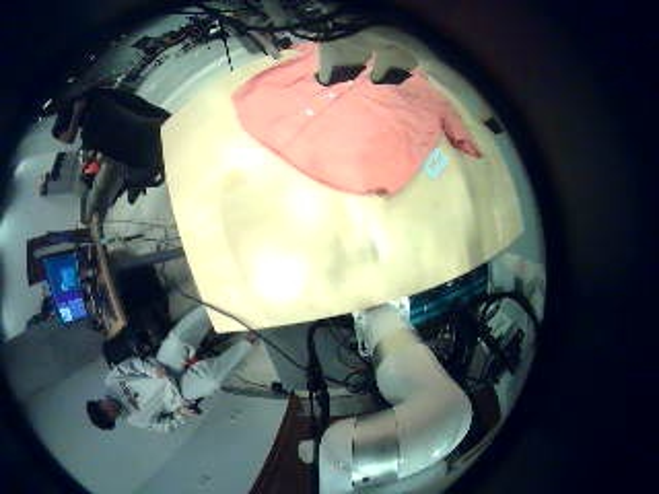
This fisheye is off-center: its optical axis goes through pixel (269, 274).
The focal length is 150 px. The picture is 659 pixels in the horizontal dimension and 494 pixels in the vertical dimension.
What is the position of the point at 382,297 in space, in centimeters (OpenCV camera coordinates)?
(22.6, 4.7, 26.4)

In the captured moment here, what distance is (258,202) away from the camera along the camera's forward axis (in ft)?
1.00

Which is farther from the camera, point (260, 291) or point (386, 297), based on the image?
point (260, 291)

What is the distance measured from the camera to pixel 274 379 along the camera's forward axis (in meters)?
1.44

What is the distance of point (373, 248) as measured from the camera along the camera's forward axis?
25.2cm

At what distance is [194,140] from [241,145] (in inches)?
6.85

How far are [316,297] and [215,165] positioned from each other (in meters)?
0.39

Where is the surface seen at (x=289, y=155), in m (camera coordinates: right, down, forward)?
(0.038, -0.227, 0.246)

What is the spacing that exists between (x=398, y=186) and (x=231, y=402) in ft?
7.18

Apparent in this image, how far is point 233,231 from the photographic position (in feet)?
1.12

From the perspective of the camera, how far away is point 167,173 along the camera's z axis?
376mm

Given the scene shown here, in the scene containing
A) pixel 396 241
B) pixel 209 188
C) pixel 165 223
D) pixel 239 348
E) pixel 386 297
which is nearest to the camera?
pixel 396 241

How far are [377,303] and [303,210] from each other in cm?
24.3

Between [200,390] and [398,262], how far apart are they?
4.113 feet

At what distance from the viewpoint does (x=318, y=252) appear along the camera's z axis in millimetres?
289

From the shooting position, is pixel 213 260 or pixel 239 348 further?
pixel 239 348

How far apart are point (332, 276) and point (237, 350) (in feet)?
3.21

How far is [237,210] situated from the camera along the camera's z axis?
0.33m

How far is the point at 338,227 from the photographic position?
10.48 inches

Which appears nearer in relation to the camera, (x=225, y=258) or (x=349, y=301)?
(x=349, y=301)

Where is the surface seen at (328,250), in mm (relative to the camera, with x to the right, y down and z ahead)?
(114, -46, 282)

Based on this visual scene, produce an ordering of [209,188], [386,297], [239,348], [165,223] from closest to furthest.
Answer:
[386,297] → [209,188] → [239,348] → [165,223]

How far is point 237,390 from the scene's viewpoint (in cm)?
164.6
